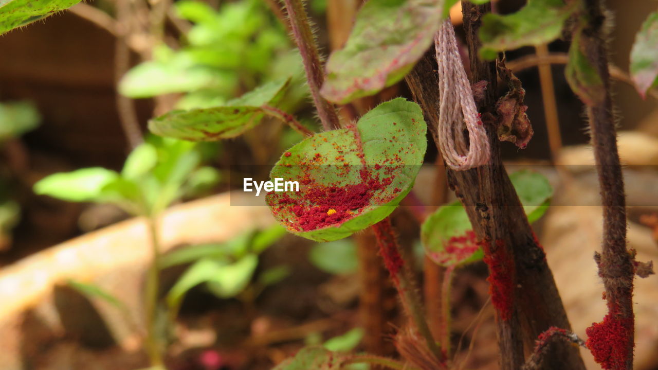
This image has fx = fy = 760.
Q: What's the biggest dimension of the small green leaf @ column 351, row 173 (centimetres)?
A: approximately 3.5 centimetres
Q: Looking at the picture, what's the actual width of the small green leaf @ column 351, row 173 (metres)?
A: approximately 0.021 metres
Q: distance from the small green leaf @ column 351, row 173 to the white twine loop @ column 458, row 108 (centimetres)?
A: approximately 2.5 centimetres
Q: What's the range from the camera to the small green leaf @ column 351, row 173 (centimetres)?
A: approximately 15.4 centimetres
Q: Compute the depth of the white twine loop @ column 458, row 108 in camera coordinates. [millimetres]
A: approximately 149 millimetres
